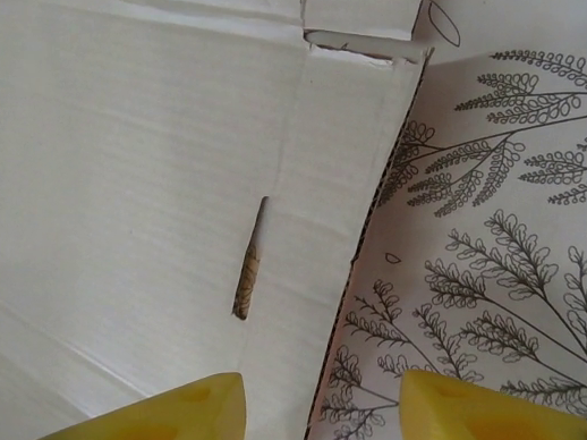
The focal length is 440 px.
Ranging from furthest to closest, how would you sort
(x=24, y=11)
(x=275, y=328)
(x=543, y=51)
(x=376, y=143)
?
(x=24, y=11)
(x=275, y=328)
(x=376, y=143)
(x=543, y=51)

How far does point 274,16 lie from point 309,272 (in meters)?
0.074

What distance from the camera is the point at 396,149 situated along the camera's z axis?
112mm

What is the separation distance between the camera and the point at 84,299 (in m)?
0.178

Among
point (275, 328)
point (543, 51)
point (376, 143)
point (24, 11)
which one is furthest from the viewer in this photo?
point (24, 11)

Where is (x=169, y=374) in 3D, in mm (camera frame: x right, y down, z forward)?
(-44, 55, 159)

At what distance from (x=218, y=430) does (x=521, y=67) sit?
0.097 meters

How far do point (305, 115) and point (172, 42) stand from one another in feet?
0.181

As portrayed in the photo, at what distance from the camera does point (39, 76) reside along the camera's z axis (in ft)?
0.591

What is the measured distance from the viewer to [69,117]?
0.568 ft

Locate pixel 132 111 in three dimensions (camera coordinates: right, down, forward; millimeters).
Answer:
(-56, -38, 157)

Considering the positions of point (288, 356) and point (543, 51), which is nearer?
point (543, 51)

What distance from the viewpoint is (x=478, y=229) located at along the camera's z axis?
10.4cm

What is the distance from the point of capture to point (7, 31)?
18.8 cm

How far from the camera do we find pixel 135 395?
0.169 metres

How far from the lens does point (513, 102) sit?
98mm

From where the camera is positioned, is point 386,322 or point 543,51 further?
point 386,322

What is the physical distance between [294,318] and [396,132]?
0.200ft

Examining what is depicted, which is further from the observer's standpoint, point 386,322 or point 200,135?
point 200,135

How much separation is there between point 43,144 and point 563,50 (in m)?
0.183

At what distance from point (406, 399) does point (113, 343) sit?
0.125 meters

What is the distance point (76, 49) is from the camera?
0.552 feet

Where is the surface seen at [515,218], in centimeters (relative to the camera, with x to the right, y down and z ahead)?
(5.2, 0.0, 10.0)
